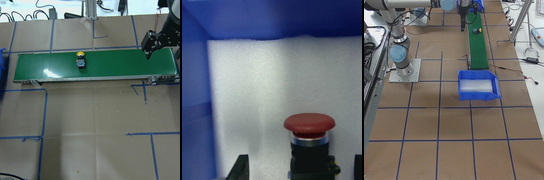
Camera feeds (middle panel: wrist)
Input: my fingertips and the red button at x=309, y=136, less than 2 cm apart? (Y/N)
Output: N
